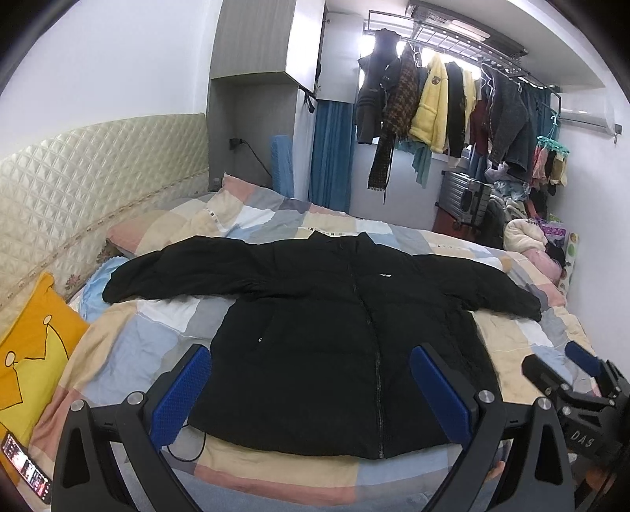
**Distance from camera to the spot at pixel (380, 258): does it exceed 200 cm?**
no

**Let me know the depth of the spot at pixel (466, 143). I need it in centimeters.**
about 133.7 cm

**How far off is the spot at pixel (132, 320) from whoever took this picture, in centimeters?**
about 45.3 cm

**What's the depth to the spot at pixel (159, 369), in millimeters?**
about 372 mm

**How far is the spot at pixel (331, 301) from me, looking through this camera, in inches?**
about 20.9 in

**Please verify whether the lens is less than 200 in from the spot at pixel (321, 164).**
yes

